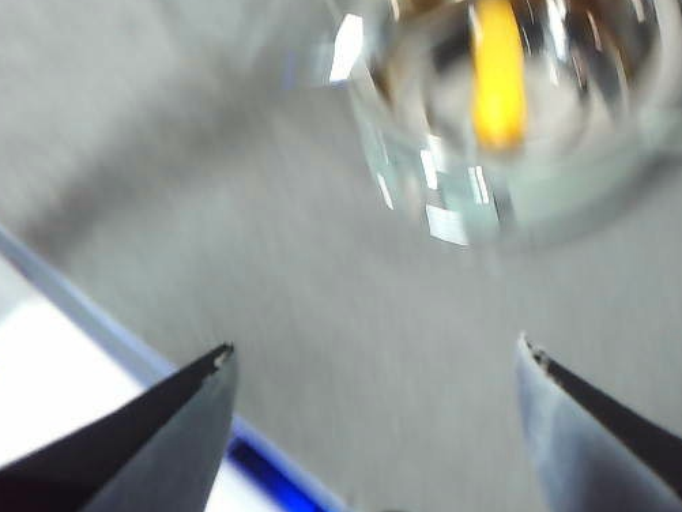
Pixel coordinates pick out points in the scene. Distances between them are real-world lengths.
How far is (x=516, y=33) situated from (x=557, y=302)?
22.0cm

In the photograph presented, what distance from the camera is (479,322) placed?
47.7cm

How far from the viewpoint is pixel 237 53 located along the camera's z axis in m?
0.634

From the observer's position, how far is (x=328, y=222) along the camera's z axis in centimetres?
54.0

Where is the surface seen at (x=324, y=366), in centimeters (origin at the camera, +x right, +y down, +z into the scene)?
(-1.3, 8.8, 49.3)

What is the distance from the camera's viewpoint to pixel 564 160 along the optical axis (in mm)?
370

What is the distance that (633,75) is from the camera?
42.6 cm

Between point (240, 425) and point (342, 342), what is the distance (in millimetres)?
101

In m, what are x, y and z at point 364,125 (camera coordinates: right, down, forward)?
(0.017, -0.093, 0.436)

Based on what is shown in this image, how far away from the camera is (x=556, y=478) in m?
0.109

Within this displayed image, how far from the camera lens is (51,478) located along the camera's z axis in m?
0.074

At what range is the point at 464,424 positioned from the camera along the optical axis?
1.484 feet

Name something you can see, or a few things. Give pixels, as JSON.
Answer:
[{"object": "pot", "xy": [526, 81]}]

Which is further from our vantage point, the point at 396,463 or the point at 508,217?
the point at 396,463

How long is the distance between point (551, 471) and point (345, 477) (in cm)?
37.0

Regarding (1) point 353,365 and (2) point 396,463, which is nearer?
(2) point 396,463

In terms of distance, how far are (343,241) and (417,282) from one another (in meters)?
0.075

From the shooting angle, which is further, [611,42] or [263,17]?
[263,17]
